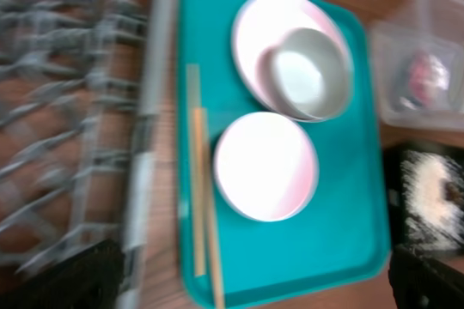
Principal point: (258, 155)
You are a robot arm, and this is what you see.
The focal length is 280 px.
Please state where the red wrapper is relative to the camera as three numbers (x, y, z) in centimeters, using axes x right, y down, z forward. (23.5, -11.6, 39.0)
